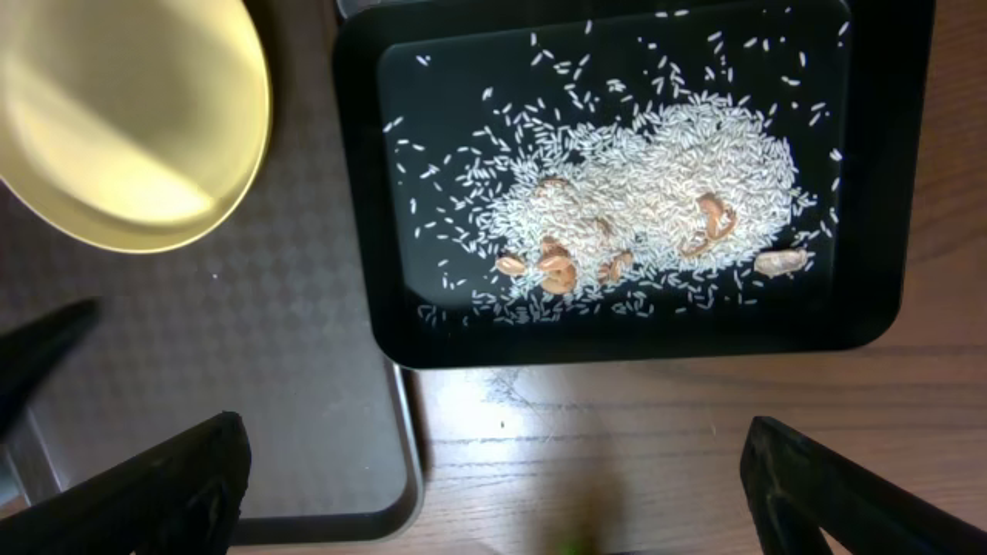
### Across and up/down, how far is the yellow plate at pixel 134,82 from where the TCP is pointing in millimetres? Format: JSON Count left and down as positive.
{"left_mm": 210, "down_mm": -53}

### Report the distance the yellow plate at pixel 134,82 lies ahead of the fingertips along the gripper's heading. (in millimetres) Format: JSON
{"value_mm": 239}

